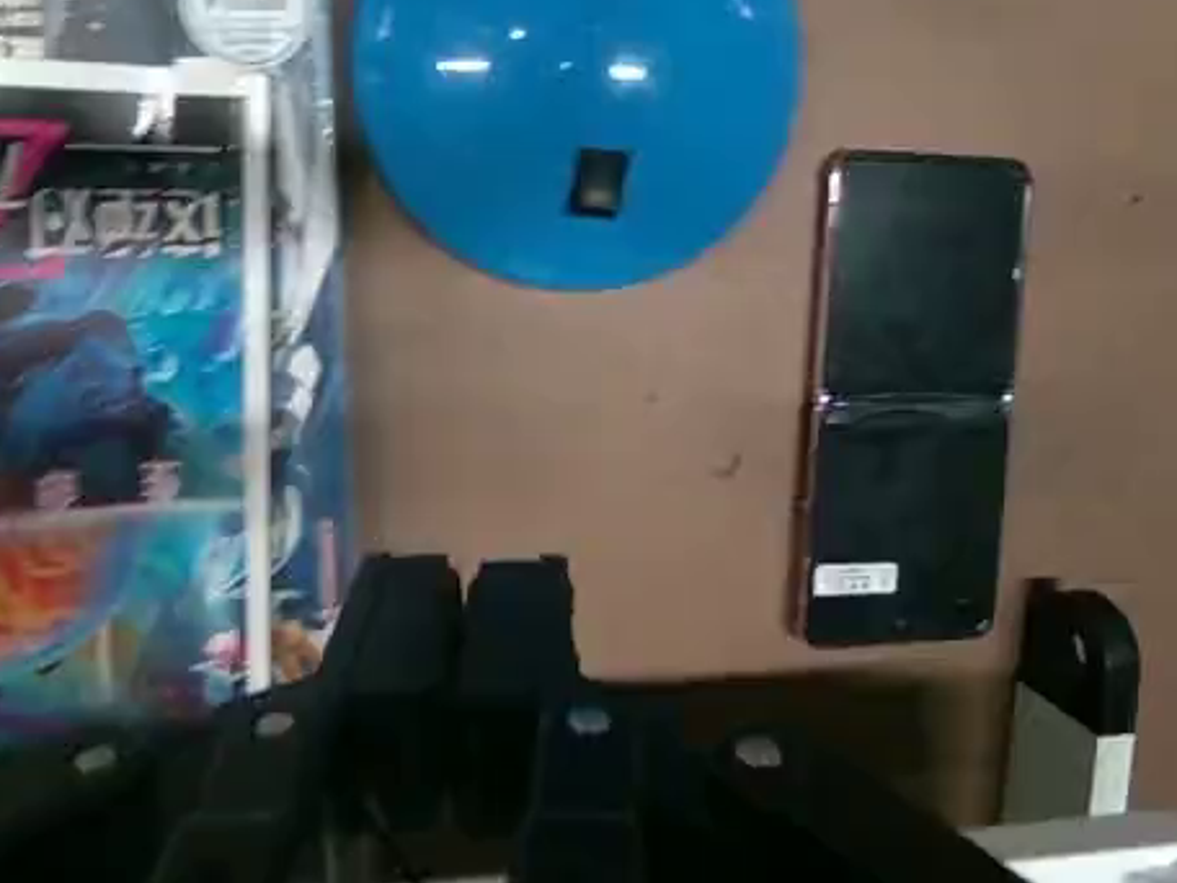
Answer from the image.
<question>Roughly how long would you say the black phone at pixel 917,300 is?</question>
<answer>Roughly 16.7 cm.</answer>
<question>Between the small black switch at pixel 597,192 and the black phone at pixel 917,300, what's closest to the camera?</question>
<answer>The small black switch.</answer>
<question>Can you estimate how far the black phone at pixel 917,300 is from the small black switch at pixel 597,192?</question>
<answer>Roughly 12.9 cm.</answer>
